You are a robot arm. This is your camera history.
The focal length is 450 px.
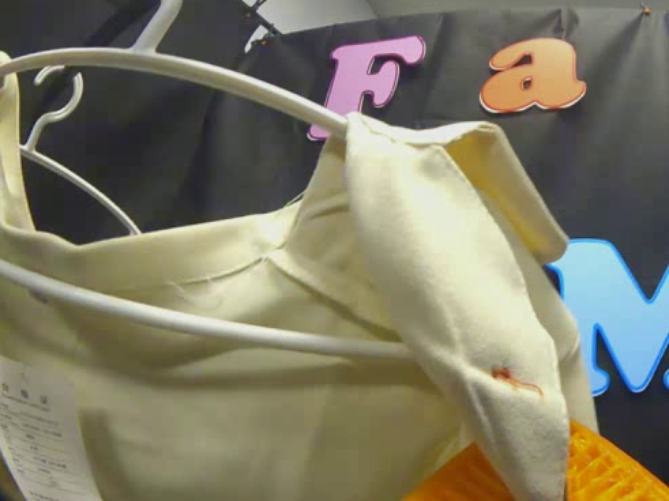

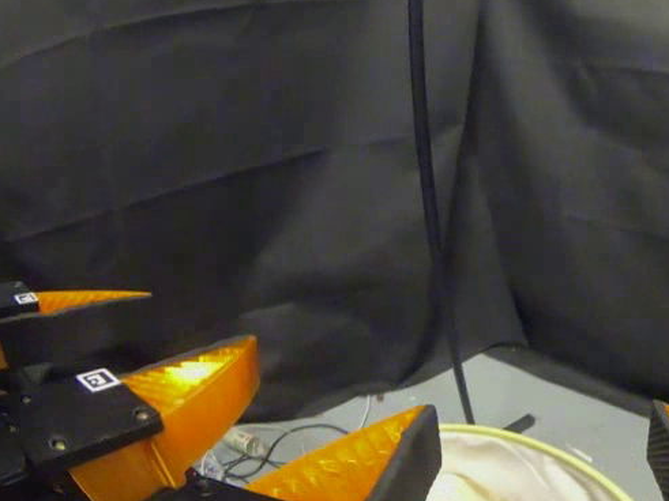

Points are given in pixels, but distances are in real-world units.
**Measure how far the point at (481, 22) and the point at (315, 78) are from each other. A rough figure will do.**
It's about 433 mm.

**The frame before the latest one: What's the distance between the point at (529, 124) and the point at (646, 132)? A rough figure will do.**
About 233 mm.

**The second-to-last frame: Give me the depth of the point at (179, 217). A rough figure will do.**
It's roughly 1066 mm from the lens.

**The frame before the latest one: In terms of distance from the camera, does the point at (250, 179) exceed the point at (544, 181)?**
yes

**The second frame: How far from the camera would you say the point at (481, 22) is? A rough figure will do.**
Looks like 869 mm.

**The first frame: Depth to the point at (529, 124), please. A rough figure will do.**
Roughly 751 mm.

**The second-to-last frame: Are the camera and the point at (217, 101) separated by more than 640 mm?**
yes

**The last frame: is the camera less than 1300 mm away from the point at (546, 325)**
yes

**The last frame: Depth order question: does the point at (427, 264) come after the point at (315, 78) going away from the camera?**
yes

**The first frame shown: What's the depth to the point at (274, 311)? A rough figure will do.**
About 178 mm from the camera.

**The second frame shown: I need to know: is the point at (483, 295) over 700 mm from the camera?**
yes

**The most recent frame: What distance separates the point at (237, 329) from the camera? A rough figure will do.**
Estimated at 961 mm.

